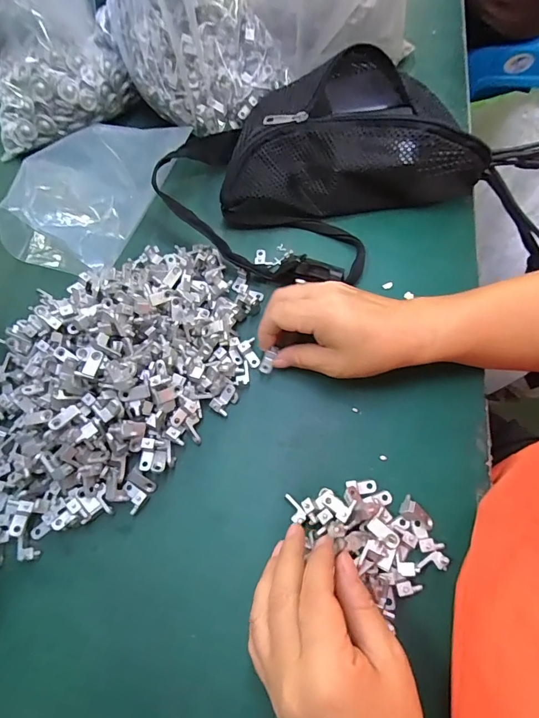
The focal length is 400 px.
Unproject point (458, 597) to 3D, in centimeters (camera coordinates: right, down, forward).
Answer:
(12.3, 15.5, 26.2)

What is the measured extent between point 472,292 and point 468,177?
0.14m

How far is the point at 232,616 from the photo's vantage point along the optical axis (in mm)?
272

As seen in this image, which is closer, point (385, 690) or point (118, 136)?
point (385, 690)

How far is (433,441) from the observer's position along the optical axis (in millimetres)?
316

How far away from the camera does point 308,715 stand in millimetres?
188

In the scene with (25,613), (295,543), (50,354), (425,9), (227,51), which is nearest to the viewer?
(295,543)

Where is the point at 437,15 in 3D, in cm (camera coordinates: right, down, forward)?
(21.4, -43.8, 51.4)

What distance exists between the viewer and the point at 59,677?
266mm

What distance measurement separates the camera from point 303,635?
0.20m

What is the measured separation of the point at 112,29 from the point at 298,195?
28.6cm

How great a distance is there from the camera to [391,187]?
0.38 metres

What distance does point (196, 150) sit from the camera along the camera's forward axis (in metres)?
0.42

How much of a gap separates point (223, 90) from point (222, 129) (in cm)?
3.6

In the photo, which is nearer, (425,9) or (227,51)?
(227,51)

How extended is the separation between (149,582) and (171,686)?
0.06 meters

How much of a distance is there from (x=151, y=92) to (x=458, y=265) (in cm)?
36.5

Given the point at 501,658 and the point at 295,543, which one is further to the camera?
the point at 295,543

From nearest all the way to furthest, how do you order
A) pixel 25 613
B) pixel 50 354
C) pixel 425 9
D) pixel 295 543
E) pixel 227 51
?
pixel 295 543 < pixel 25 613 < pixel 50 354 < pixel 227 51 < pixel 425 9

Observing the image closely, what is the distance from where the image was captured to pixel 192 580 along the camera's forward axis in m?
0.28

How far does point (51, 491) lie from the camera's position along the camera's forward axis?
1.017ft

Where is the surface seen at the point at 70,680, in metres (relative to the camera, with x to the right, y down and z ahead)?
(-0.131, 0.211, 0.265)

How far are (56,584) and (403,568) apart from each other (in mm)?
245
